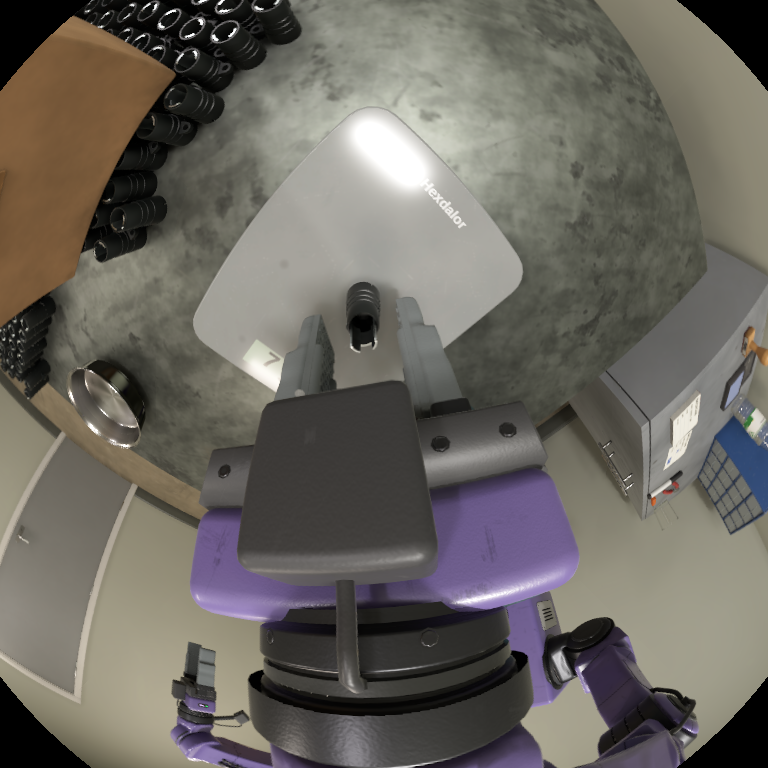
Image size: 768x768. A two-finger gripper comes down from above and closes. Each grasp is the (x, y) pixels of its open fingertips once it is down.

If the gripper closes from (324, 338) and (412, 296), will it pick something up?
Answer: Yes

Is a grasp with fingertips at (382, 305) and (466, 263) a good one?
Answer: No

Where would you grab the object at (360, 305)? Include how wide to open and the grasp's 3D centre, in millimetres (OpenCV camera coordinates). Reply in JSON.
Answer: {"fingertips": [[329, 312], [397, 311]], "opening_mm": 41, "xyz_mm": [-12, -44, 172]}

